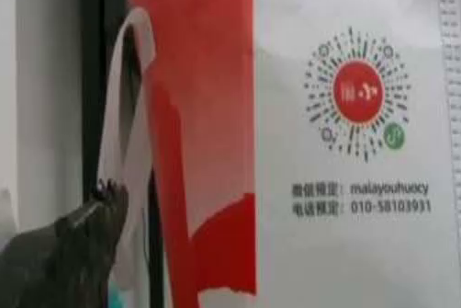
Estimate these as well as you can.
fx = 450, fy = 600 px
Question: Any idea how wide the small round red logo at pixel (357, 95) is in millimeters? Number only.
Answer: 21

